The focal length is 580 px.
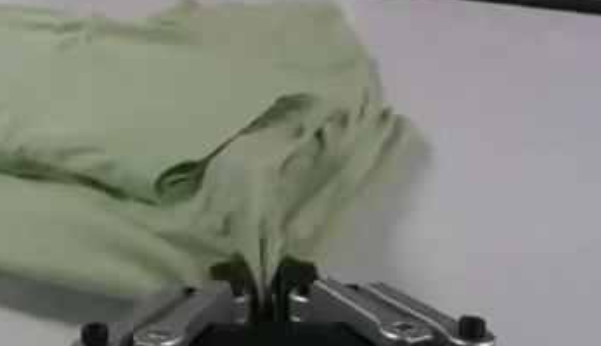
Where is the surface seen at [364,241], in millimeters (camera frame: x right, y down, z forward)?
(32, 35, 304)

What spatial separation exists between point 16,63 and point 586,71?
0.47 meters

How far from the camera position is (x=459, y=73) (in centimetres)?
48.7

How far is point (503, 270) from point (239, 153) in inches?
5.78

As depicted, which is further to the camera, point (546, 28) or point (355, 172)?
point (546, 28)

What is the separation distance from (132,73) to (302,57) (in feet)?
0.45

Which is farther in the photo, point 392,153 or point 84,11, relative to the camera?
point 84,11

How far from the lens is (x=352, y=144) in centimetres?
35.4

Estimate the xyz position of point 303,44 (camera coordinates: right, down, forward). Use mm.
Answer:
(2, -111, 490)

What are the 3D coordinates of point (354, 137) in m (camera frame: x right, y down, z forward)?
(0.032, -0.022, 0.359)

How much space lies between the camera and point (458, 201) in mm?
340

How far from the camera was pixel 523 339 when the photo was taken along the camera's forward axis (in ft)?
0.85

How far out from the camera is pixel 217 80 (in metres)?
0.42

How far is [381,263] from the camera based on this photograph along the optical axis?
0.955 ft

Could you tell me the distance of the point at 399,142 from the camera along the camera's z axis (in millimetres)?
387

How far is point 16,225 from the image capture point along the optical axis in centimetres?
27.0

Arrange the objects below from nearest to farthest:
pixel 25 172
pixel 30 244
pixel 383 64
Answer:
pixel 30 244, pixel 25 172, pixel 383 64

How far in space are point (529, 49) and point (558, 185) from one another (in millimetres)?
219

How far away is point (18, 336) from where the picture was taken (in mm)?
225

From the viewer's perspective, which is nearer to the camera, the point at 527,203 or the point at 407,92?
the point at 527,203

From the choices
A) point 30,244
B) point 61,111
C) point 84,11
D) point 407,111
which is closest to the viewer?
point 30,244

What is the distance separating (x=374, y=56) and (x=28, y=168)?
30.8cm

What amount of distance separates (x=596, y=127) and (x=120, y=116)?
1.093 ft
